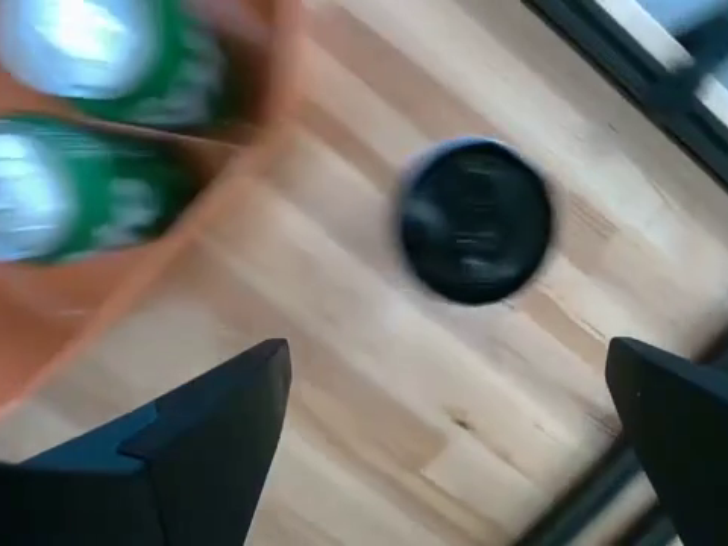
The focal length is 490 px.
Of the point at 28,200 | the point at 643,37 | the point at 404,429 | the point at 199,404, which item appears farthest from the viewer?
the point at 404,429

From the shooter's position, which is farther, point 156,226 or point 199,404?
point 156,226

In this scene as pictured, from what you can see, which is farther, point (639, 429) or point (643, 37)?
point (643, 37)

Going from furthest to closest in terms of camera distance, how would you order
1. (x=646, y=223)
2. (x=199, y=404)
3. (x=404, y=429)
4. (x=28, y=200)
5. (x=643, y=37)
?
(x=404, y=429) → (x=646, y=223) → (x=643, y=37) → (x=28, y=200) → (x=199, y=404)

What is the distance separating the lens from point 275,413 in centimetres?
9.8

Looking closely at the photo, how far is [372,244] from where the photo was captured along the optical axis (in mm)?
319

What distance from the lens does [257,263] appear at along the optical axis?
32.8 centimetres

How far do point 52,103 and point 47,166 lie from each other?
0.489ft

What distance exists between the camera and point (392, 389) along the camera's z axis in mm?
337

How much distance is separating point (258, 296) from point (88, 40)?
17.9 centimetres

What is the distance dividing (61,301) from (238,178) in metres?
0.144

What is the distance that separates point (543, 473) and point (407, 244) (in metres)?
0.262

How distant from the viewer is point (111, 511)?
2.15 inches

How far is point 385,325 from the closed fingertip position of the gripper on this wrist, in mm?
222

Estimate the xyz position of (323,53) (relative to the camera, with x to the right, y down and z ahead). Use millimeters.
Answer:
(-24, -132, 299)

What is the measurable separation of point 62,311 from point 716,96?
428mm

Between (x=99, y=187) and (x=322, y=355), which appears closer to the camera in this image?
(x=99, y=187)

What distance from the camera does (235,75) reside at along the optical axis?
30.2cm

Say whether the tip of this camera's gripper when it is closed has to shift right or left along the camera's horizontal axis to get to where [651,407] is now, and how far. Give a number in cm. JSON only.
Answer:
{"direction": "right", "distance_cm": 3.2}

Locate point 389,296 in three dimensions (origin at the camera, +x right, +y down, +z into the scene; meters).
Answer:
(0.017, 0.015, 0.325)

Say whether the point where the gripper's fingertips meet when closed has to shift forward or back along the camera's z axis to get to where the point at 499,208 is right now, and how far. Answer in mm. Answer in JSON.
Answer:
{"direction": "forward", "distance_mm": 48}

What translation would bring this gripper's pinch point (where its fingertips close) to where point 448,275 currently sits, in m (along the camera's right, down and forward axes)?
(0.007, -0.018, 0.054)

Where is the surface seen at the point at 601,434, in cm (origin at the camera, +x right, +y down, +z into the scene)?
(16.8, 11.4, 33.2)

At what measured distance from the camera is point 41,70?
7.45 inches

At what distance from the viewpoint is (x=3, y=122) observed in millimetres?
200

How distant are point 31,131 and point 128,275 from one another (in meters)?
0.143

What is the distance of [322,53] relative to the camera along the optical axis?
29.9cm
